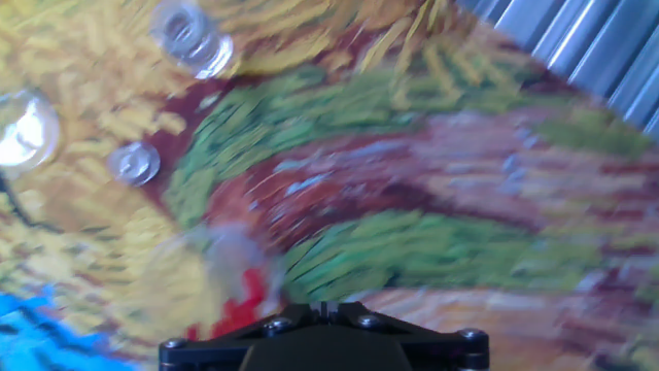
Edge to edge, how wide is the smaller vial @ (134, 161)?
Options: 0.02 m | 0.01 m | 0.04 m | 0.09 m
0.04 m
